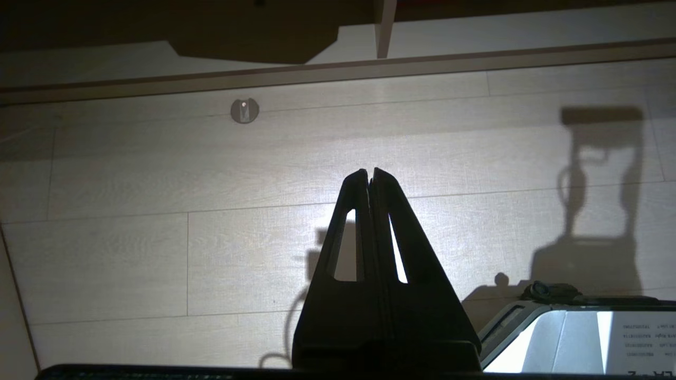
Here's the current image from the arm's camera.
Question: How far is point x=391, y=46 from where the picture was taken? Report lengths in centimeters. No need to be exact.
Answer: Its depth is about 63 cm.

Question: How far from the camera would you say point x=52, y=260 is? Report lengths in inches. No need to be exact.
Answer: The depth is 27 in.

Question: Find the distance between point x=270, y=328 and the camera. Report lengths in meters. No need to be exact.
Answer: I'd estimate 0.64 m.

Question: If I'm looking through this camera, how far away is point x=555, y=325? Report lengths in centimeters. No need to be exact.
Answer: It's 39 cm away.

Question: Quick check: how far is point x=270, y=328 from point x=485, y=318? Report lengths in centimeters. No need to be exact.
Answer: approx 39 cm

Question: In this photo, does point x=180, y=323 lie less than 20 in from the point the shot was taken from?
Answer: nope

